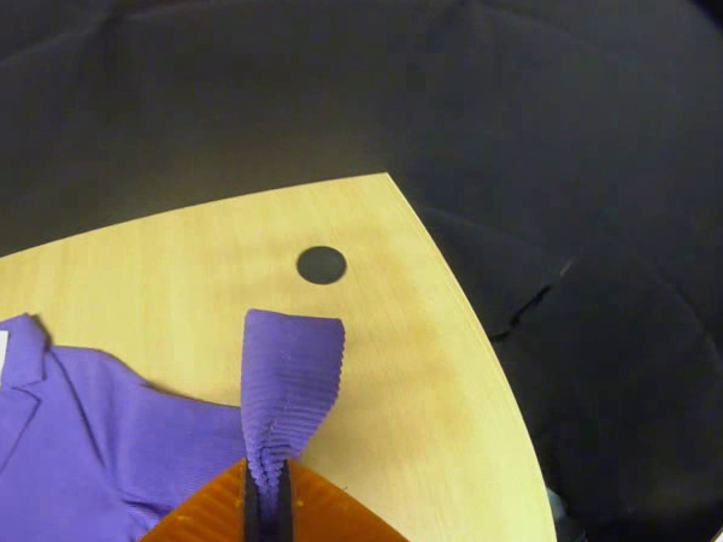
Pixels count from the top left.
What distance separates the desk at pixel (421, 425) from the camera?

31.5cm.

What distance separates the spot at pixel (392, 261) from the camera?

43.2cm.

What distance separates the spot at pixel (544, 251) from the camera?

65.0cm.

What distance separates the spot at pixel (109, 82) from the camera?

22.9cm.

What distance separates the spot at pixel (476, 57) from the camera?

32.2cm.

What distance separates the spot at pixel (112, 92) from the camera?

24.0cm.

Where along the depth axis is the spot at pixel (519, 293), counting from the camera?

76.4cm.

